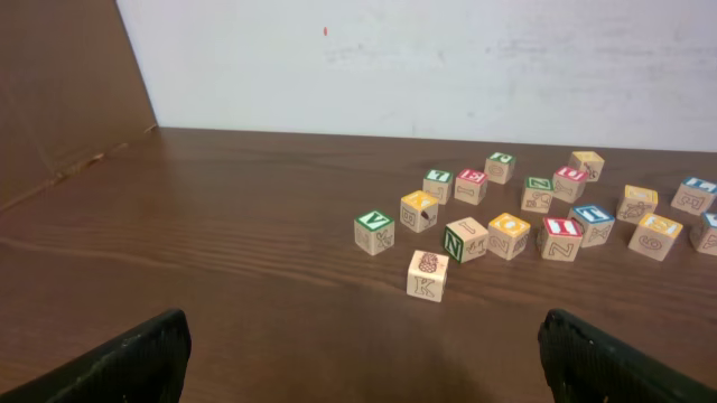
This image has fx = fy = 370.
### How wide is the pale block near (466, 234), so I know how far to open the claw? Give it in inches. A rough figure will do.
2 inches

### If I'm looking through this camera, how far away is the pale block near (466, 234)? Give it in inches. A rough figure will do.
13 inches

